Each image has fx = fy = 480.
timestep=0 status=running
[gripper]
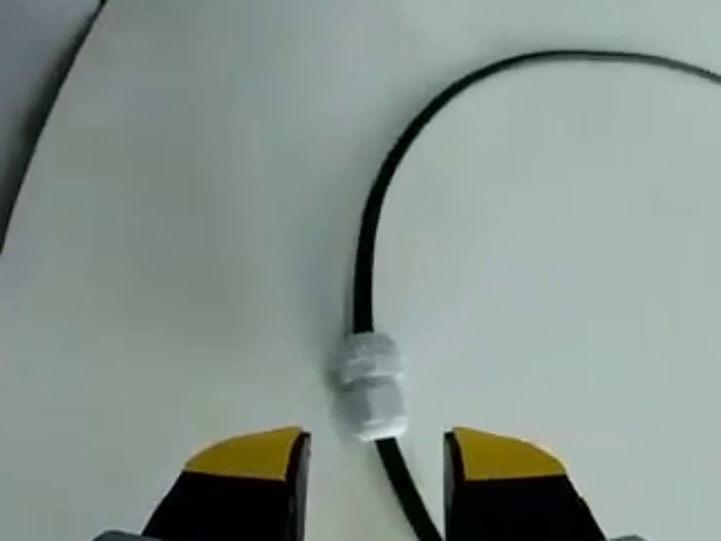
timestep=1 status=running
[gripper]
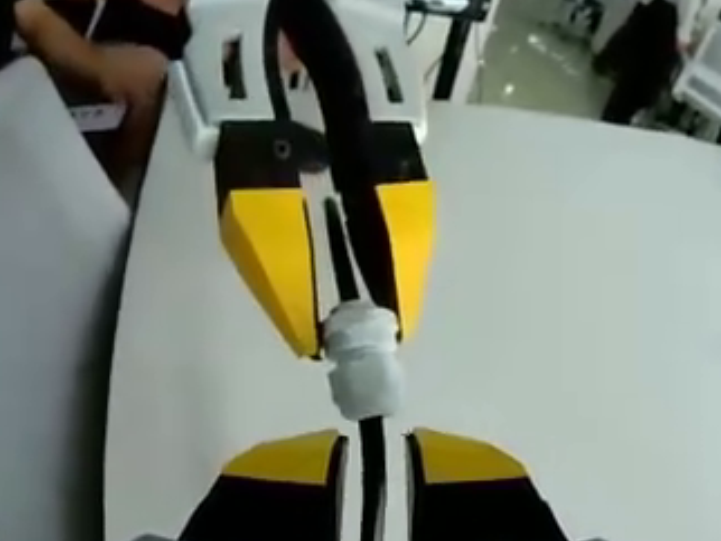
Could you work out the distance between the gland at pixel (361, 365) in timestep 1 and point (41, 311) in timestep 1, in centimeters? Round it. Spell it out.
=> twenty-five centimetres
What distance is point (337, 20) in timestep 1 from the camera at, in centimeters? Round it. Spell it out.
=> fifteen centimetres
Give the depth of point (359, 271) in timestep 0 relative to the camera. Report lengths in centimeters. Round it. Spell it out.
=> seventeen centimetres
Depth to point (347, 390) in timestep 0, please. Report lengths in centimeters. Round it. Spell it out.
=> fifteen centimetres
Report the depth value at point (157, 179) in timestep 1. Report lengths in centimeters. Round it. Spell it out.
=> forty-one centimetres
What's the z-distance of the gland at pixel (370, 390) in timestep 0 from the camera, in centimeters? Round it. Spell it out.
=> fourteen centimetres
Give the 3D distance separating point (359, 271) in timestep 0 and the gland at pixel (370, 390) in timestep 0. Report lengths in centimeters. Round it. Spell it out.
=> five centimetres
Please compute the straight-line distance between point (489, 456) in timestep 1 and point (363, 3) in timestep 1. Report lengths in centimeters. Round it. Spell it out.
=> sixteen centimetres
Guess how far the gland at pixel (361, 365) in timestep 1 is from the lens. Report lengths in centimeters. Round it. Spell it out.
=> twelve centimetres
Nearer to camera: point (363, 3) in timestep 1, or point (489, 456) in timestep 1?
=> point (489, 456) in timestep 1
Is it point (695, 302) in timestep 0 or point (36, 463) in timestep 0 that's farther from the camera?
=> point (695, 302) in timestep 0
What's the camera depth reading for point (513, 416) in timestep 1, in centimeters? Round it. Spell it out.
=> thirty-two centimetres
